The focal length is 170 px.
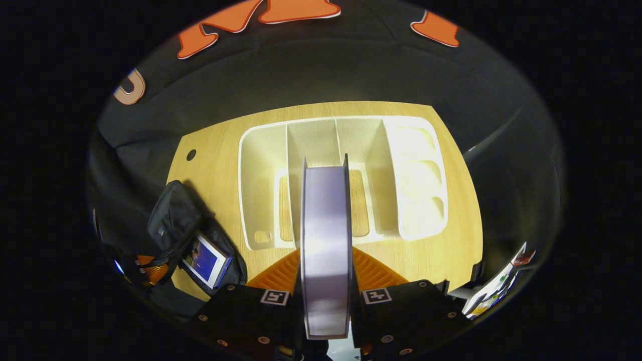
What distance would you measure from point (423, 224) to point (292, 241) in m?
0.278

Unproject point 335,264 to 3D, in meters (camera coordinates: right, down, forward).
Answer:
(0.010, 0.066, 0.103)

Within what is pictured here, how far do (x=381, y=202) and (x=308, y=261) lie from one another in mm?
232

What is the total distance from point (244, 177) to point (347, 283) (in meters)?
0.246

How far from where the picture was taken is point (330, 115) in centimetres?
48.9

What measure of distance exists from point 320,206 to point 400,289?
0.087 metres

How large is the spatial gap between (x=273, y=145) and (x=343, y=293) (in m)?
0.300

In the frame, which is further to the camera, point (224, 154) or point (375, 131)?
point (224, 154)

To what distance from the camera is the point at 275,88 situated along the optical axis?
1.244ft

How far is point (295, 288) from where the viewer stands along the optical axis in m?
0.082

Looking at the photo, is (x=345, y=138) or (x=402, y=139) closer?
(x=402, y=139)

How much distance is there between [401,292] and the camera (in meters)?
0.060

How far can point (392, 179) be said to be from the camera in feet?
0.783

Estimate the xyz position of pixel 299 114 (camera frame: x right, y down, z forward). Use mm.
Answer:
(-80, -273, 499)

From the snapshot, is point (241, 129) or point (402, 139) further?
point (241, 129)

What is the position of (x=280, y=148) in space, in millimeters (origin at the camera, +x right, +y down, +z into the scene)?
(-88, -85, 317)

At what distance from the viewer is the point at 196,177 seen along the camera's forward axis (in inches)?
17.56

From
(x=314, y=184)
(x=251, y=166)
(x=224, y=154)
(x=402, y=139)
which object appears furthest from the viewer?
(x=224, y=154)

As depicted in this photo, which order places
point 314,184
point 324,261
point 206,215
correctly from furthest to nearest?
point 206,215 → point 314,184 → point 324,261

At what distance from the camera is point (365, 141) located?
312 mm

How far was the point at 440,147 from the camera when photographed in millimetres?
422

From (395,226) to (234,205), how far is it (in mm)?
399

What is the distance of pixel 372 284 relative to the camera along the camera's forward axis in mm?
81
